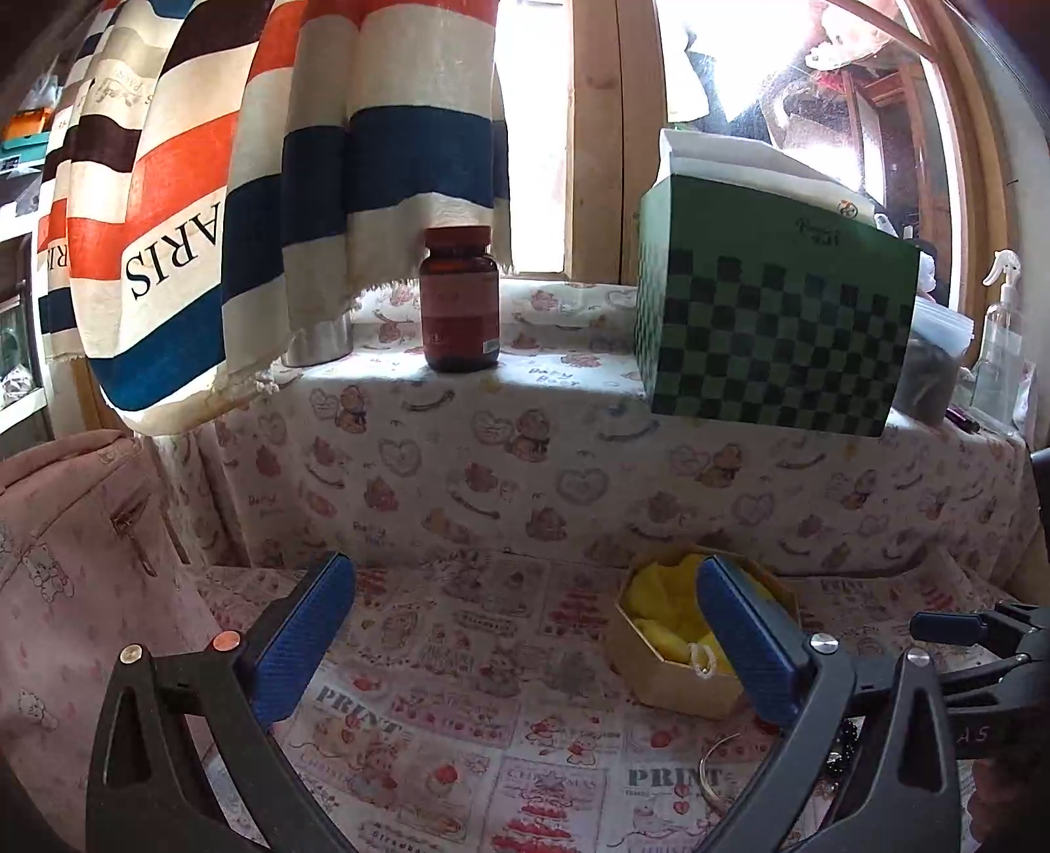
**How far apart, point to point, are the brown bottle @ <460, 302> and the striped curtain @ <276, 145>? Round it. Tell me briefly.**
About 6 inches, straight-line.

**Distance of the brown bottle @ <460, 302> from the lens? Round it. Tell me briefly.**
Estimated at 10 inches.

**Can I get the width of the brown bottle @ <460, 302>? Round it. Tell me briefly.**
Approximately 2 inches.

**What's the depth of the green checkered box @ <775, 315> in this frame? Round it. Tell me briefly.**
Estimated at 7 inches.

